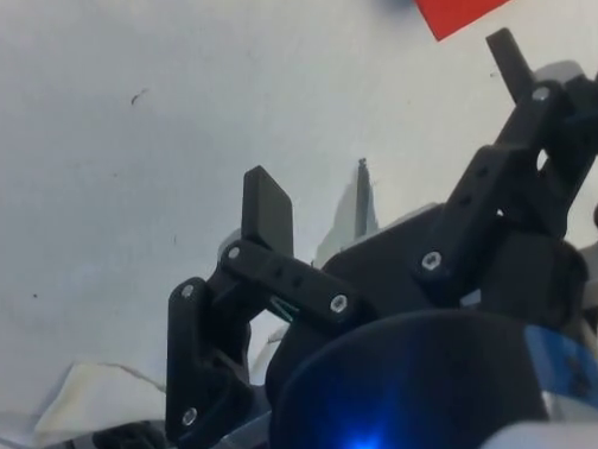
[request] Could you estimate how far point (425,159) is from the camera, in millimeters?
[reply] 503 mm
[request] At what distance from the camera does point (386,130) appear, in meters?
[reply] 0.486 m
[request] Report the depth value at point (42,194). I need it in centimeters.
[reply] 51.5 cm
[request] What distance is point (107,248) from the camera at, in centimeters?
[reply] 55.3 cm
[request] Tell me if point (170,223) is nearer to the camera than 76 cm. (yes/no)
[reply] Yes
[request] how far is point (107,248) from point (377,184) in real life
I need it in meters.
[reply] 0.212 m
